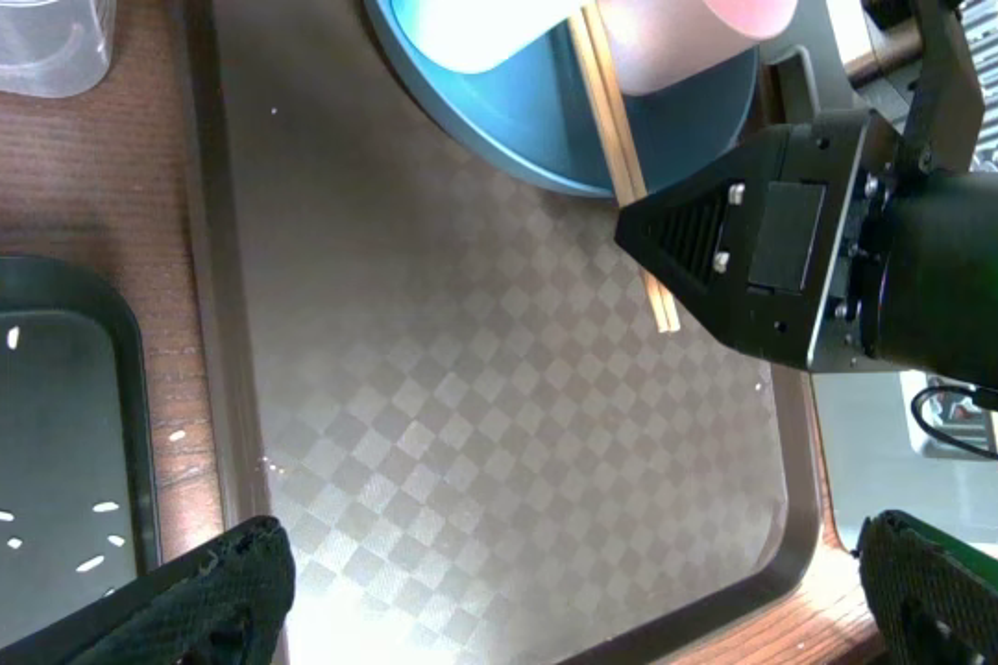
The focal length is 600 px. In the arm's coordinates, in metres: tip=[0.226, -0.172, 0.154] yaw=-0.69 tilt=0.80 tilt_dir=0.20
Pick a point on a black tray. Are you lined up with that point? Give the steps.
Black tray: at (63, 453)
Where the gripper would land if it went straight down: (342, 466)
Error right in the image ≈ -0.085 m
Error up in the image ≈ 0.007 m
Image right, in the arm's axes = (cos(yaw), sin(yaw)) = (cos(-0.69), sin(-0.69)) = (0.771, -0.637)
Image up, in the arm's axes = (-sin(yaw), cos(yaw)) = (0.637, 0.771)
Move = error right * image right + error up * image up = -0.085 * (0.771, -0.637) + 0.007 * (0.637, 0.771) = (-0.061, 0.060) m
Target = tip + move = (0.226, -0.172) + (-0.061, 0.060) = (0.165, -0.112) m
Length of the move = sqrt((-0.061)^2 + 0.060^2) = 0.086 m
Lined up (within 0.02 m)? 0.086 >= 0.02, so no
